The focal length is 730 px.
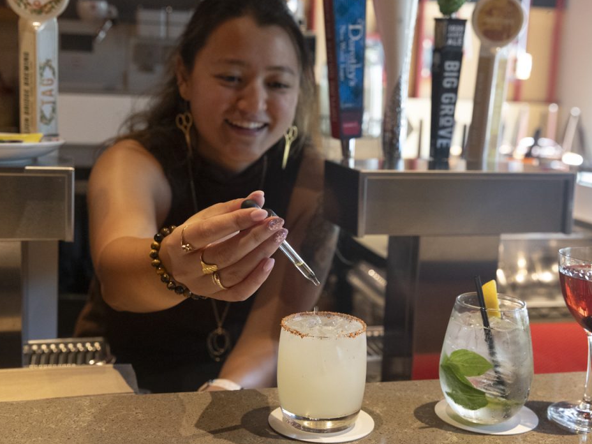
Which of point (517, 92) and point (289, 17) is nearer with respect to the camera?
point (289, 17)

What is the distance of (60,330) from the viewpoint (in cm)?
242

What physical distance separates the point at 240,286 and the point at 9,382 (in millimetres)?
368

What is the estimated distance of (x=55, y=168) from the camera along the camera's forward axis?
3.34 ft

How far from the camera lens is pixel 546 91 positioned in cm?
722

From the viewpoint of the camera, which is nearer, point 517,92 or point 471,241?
point 471,241

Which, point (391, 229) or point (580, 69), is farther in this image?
point (580, 69)

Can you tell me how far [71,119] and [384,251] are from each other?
9.53 feet

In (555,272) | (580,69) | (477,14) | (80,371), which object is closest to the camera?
(80,371)

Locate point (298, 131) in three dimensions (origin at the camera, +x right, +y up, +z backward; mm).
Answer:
(5, 198, -1592)

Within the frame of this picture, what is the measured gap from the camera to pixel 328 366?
76 centimetres

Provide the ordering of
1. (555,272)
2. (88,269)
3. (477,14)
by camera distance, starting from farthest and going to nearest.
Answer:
1. (88,269)
2. (555,272)
3. (477,14)

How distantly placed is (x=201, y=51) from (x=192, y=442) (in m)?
0.89

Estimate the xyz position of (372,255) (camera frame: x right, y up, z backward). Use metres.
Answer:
(0.22, -0.09, -2.05)

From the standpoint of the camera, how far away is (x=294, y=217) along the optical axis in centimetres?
148

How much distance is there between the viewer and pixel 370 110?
353 cm

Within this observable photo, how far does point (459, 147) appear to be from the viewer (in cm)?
613

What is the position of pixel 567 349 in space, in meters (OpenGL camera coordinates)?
(0.48, -0.23, -1.29)

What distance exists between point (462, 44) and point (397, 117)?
0.16m

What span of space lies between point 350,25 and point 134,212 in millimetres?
466

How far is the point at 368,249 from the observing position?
2.06 metres

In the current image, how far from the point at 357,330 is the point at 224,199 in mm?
780

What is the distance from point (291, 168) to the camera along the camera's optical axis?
5.07 feet
